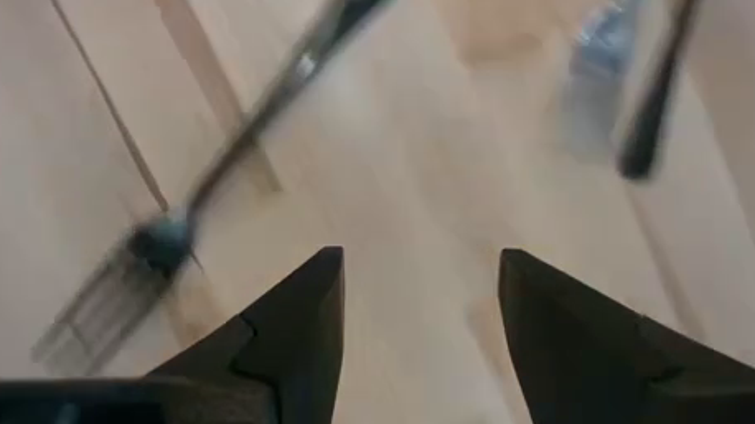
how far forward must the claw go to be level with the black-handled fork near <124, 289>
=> Approx. 8.9 centimeters.
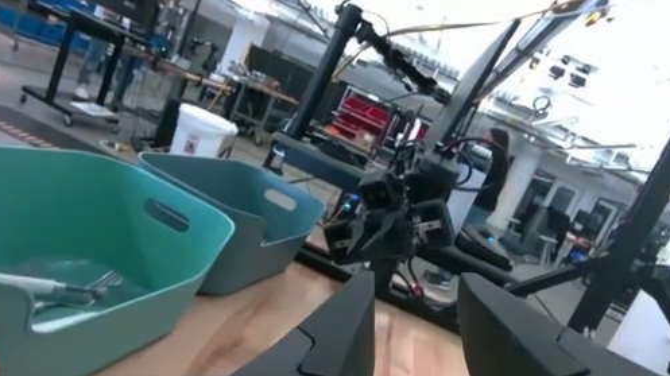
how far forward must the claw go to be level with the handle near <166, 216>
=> Approx. 35.2 centimeters.
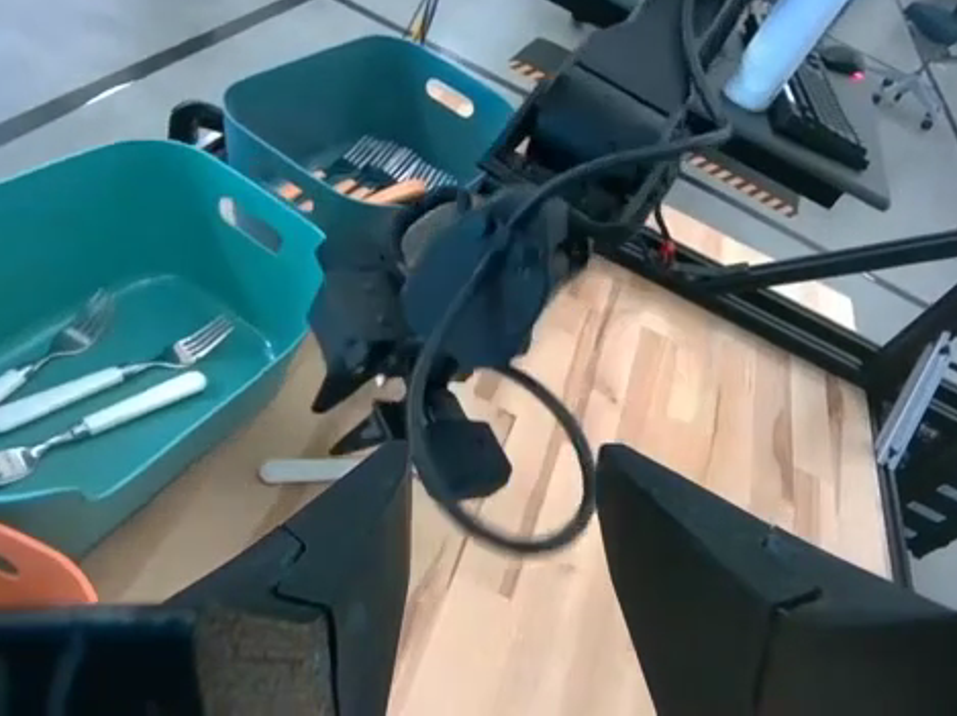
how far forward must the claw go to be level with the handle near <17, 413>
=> Approx. 28.7 centimeters.
